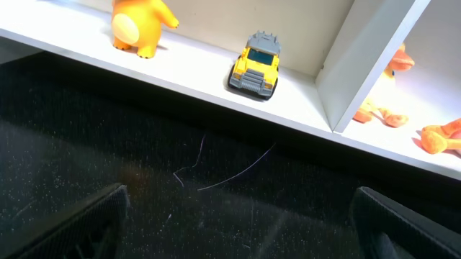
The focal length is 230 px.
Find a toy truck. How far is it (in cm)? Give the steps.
Position in the image: (256, 66)
Opposite edges: (239, 56), (278, 70)
Size in the image = √((278 - 239)² + (70 - 56)²) = 41 px
Real size ≈ 5.4 cm
Distance = focal length · real size / size in the image = 230 · 5.4 / 41 = 30.3 cm
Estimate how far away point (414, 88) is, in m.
0.390
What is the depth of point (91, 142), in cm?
30.8
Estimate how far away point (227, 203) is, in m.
0.282
